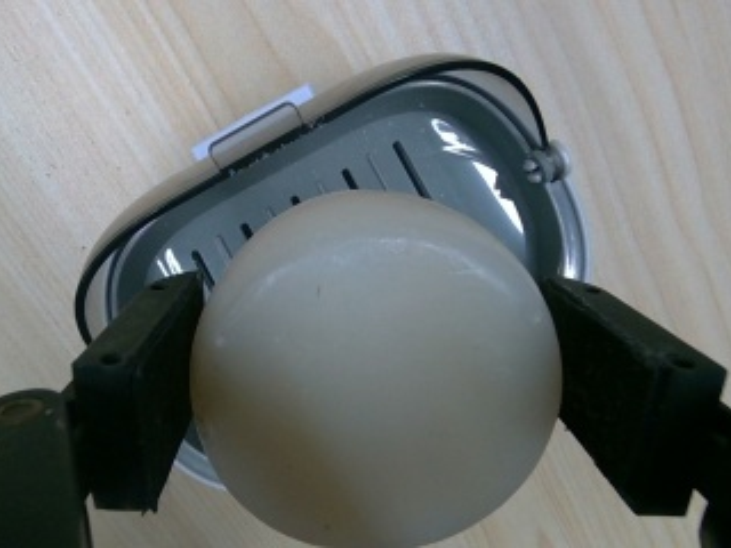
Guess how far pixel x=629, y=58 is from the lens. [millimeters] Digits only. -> 174
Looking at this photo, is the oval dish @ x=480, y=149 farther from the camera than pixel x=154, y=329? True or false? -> true
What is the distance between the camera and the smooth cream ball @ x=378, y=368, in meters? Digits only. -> 0.073
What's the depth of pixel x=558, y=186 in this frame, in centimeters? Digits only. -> 13.4
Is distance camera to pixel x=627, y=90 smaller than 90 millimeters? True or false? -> false
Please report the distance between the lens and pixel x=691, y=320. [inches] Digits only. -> 8.1
